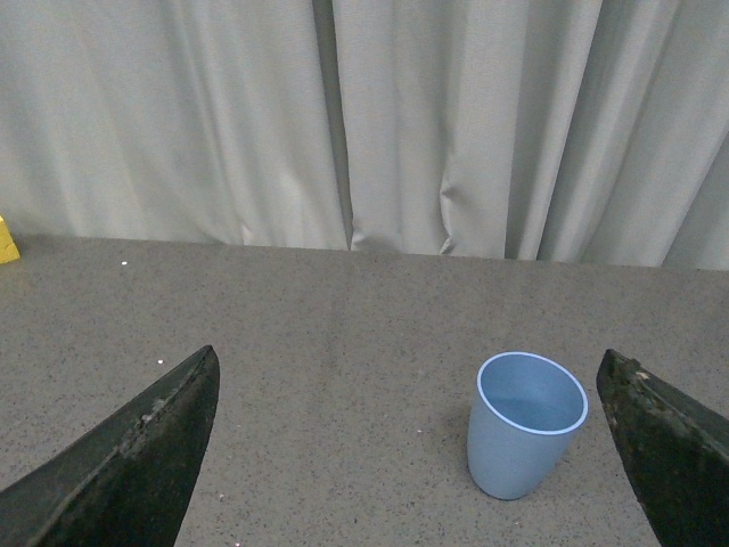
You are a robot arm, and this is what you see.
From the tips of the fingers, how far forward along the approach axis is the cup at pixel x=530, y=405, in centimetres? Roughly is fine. ~19 centimetres
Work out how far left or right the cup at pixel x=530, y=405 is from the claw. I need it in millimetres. right: 126 millimetres
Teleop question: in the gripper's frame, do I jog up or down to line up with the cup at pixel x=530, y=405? down
